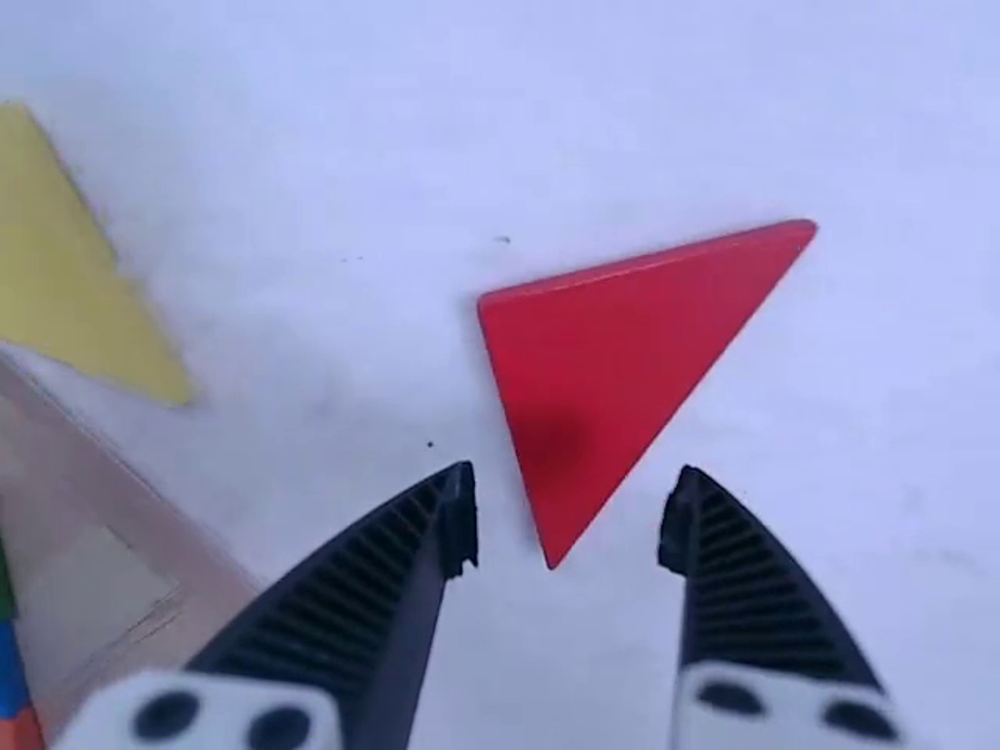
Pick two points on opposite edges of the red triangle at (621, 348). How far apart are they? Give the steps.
True size ≈ 4.3 cm
Edges: (535, 281), (686, 399)
Apparent size = √((686 - 535)² + (399 - 281)²) = 192 px
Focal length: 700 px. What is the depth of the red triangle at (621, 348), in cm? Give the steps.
Distance from the camera = focal length × true size / apparent size = 700 × 4.3 / 192 = 15.7 cm
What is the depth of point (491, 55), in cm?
13.3
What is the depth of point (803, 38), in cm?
12.9
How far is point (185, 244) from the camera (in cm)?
15.1
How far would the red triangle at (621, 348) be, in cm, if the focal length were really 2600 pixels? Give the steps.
Distance from the camera = focal length × true size / apparent size = 2600 × 4.3 / 192 = 58.2 cm
